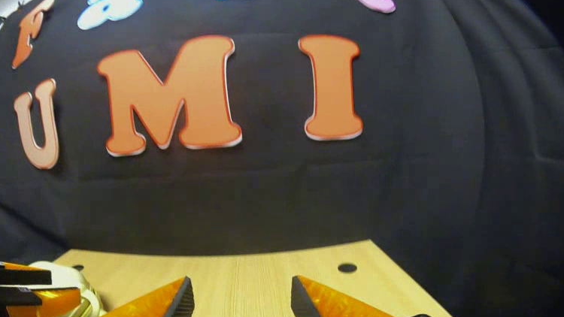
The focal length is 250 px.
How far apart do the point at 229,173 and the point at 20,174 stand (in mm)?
695

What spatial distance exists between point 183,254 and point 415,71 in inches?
36.06

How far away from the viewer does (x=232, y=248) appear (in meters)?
0.656

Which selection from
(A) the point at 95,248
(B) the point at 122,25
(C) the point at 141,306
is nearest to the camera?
(C) the point at 141,306

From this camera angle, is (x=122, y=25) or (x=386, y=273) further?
(x=386, y=273)

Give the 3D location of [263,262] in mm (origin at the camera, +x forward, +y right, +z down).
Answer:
(660, -44, 339)

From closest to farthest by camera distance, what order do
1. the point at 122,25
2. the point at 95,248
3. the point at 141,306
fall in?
the point at 141,306 → the point at 122,25 → the point at 95,248

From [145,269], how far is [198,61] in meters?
0.664

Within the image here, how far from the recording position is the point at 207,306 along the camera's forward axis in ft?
1.509

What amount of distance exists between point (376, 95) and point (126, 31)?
0.655 metres

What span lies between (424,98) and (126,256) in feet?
3.573

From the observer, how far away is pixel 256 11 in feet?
1.660

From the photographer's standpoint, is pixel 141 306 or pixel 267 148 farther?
pixel 267 148

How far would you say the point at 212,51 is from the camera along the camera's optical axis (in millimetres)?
508

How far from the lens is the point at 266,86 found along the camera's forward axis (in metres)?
0.552

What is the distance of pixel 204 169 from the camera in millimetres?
574

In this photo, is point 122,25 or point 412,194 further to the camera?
point 412,194

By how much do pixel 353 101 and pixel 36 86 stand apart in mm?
893

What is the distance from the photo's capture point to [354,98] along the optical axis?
59.9 centimetres

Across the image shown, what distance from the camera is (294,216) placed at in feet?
2.126

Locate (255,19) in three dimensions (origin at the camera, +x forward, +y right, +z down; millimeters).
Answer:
(509, -41, -384)

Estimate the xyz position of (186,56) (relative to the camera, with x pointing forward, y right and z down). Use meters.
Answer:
(0.498, -0.200, -0.274)

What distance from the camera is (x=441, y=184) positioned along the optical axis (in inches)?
28.14
